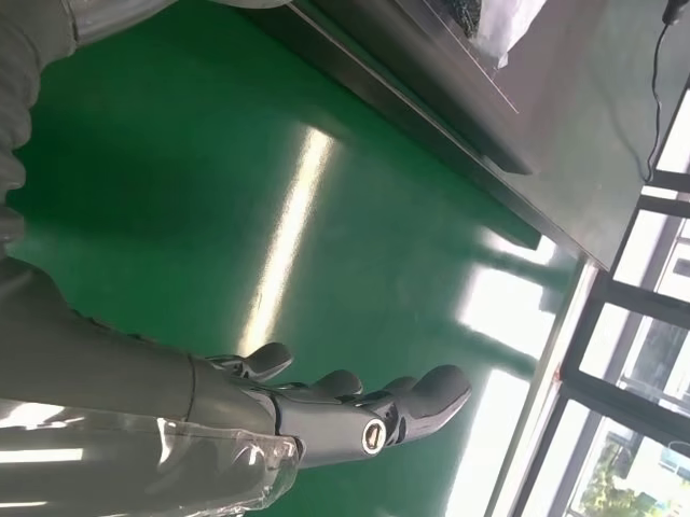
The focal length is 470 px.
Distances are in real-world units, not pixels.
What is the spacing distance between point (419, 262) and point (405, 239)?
3.0 centimetres

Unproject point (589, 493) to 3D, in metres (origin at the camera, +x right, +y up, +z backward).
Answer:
(1.095, -1.057, -2.056)

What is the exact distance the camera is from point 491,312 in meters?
0.476

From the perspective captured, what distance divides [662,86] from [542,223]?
227mm

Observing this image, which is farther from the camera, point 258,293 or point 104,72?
point 258,293

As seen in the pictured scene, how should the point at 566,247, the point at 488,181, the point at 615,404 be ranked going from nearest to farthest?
the point at 488,181
the point at 566,247
the point at 615,404

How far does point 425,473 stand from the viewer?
481 mm

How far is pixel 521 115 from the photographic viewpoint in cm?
26.9

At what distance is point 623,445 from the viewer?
2.013 m

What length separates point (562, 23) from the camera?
0.267 m

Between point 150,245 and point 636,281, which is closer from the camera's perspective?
point 150,245

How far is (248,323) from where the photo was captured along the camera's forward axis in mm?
271

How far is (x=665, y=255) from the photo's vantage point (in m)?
2.109

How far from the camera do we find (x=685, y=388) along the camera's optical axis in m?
1.959

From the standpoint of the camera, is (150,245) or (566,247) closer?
(150,245)

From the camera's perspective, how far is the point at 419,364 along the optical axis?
41.3 centimetres

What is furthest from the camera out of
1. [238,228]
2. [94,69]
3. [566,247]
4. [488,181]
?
[566,247]

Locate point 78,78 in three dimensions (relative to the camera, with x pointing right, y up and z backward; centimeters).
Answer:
(-10.4, 7.1, -18.0)

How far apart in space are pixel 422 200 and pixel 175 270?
190 mm

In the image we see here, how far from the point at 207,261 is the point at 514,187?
23.1cm

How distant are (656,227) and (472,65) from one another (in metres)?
2.378

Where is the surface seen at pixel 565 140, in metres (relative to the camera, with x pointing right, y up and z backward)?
(0.179, 0.096, -0.377)

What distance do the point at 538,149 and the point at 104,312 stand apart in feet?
0.869
